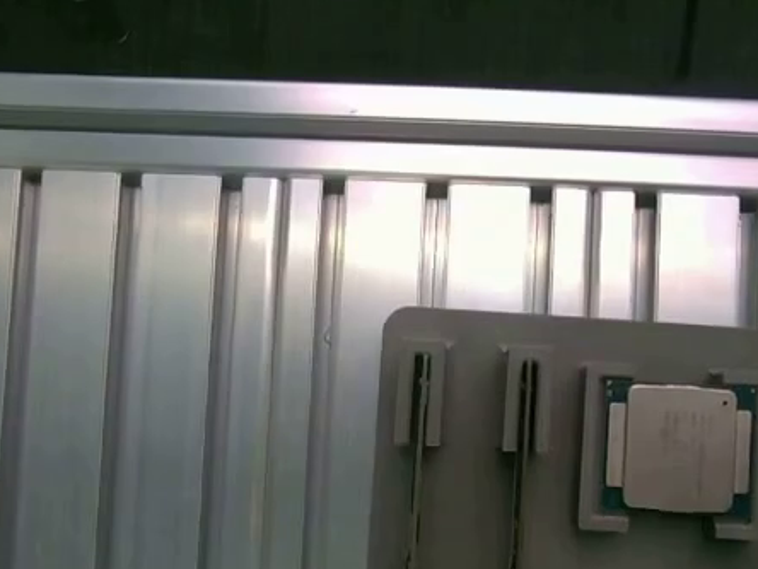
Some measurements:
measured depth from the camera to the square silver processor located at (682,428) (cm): 22.9
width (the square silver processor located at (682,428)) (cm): 3.7
